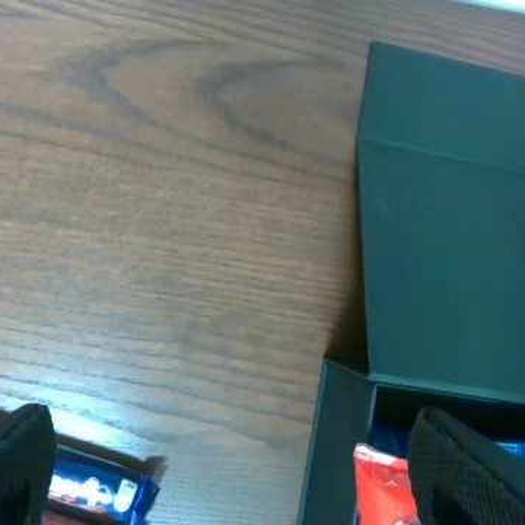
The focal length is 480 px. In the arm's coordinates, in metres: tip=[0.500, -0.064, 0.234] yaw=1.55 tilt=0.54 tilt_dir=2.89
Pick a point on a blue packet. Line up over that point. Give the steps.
Blue packet: at (99, 487)
Spot straight below the gripper: (180, 334)
Offset right in the picture ≈ -0.052 m
Offset up in the picture ≈ -0.096 m
Picture right, in the arm's axes = (cos(yaw), sin(yaw)) = (cos(1.55), sin(1.55)) = (0.021, 1.000)
Picture up, in the arm's axes = (-sin(yaw), cos(yaw)) = (-1.000, 0.021)
Move = offset right × picture right + offset up × picture up = -0.052 × (0.021, 1.000) + (-0.096) × (-1.000, 0.021) = (0.095, -0.054) m
Target = tip + move = (0.500, -0.064) + (0.095, -0.054) = (0.595, -0.118) m
Length of the move = √(0.095² + (-0.054)²) = 0.109 m
Lined up to begin with (within 0.02 m)? 0.109 ≥ 0.02, so no
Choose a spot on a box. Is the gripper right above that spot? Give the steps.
Box: at (498, 336)
Spot straight below the gripper: (180, 334)
Offset right in the picture ≈ 0.189 m
Offset up in the picture ≈ 0.004 m
Picture right, in the arm's axes = (cos(yaw), sin(yaw)) = (cos(1.55), sin(1.55)) = (0.021, 1.000)
Picture up, in the arm's axes = (-sin(yaw), cos(yaw)) = (-1.000, 0.021)
Move = offset right × picture right + offset up × picture up = 0.189 × (0.021, 1.000) + 0.004 × (-1.000, 0.021) = (0.000, 0.189) m
Target = tip + move = (0.500, -0.064) + (0.000, 0.189) = (0.500, 0.125) m
Length of the move = √(0.000² + 0.189²) = 0.189 m
Lined up (within 0.02 m)? 0.189 ≥ 0.02, so no
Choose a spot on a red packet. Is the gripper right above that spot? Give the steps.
Red packet: at (381, 473)
Spot straight below the gripper: (180, 334)
Offset right in the picture ≈ 0.104 m
Offset up in the picture ≈ -0.067 m
Picture right, in the arm's axes = (cos(yaw), sin(yaw)) = (cos(1.55), sin(1.55)) = (0.021, 1.000)
Picture up, in the arm's axes = (-sin(yaw), cos(yaw)) = (-1.000, 0.021)
Move = offset right × picture right + offset up × picture up = 0.104 × (0.021, 1.000) + (-0.067) × (-1.000, 0.021) = (0.069, 0.103) m
Target = tip + move = (0.500, -0.064) + (0.069, 0.103) = (0.569, 0.039) m
Length of the move = √(0.069² + 0.103²) = 0.124 m
Lined up (within 0.02 m)? 0.124 ≥ 0.02, so no
